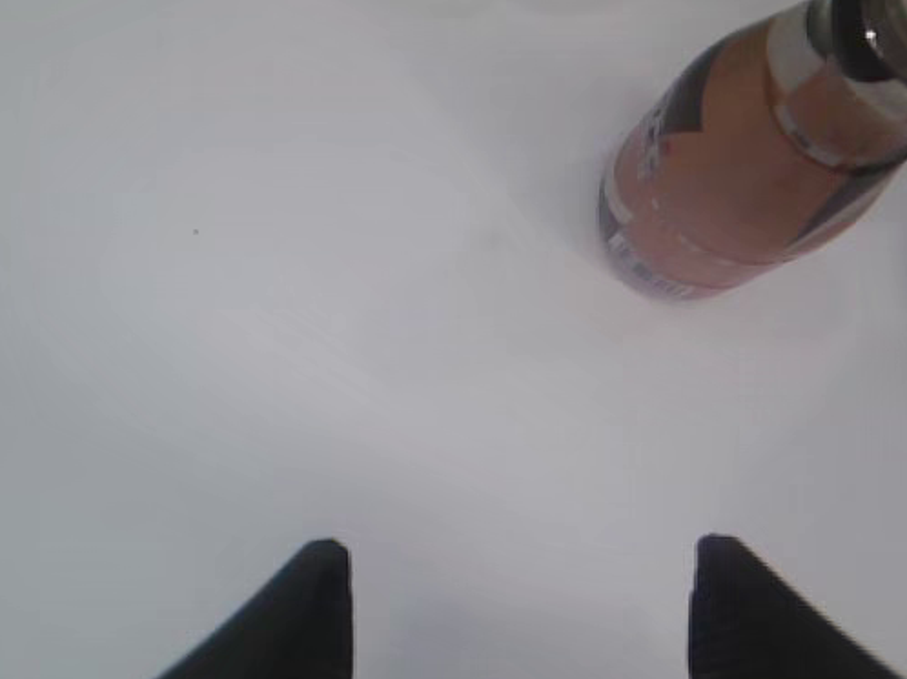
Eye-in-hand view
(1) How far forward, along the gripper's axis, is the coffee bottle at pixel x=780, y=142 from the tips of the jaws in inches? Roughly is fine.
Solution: Roughly 3 in
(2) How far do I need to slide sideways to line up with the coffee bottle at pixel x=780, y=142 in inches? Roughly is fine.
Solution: Right by 2 in
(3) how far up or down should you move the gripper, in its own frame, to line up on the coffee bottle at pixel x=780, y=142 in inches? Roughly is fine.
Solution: Up by 2 in
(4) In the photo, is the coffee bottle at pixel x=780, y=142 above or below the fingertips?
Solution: Above
